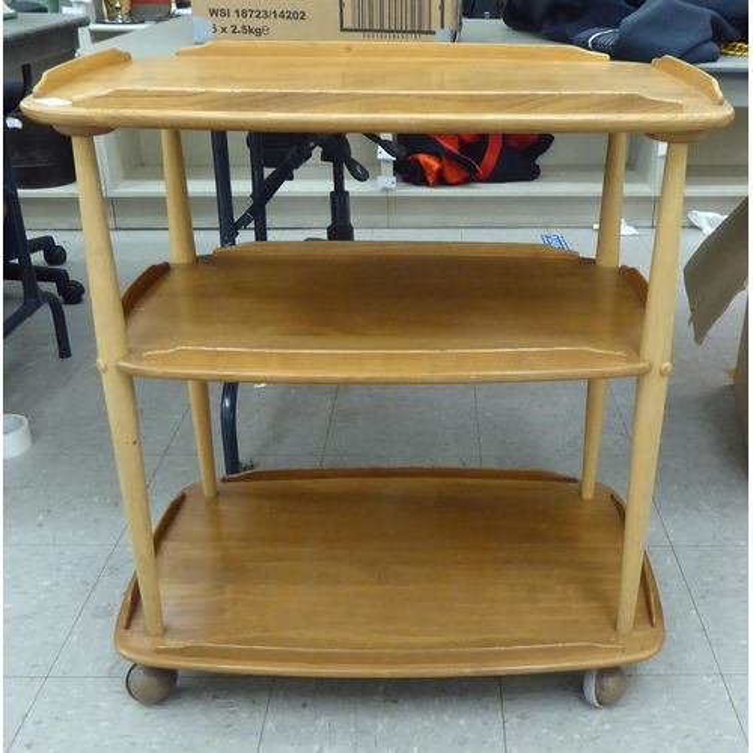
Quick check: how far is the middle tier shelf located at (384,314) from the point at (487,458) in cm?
67 cm.
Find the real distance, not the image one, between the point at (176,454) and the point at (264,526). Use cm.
42 cm.
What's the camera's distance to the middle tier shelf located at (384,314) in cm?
141 cm.
